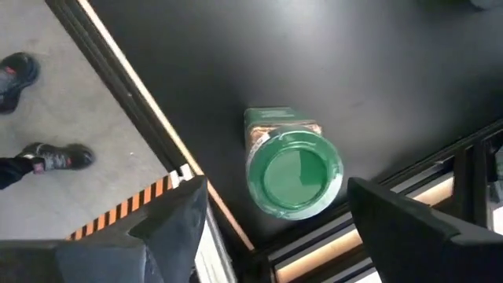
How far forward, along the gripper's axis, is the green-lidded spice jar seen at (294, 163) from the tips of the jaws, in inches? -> about 0.5 in
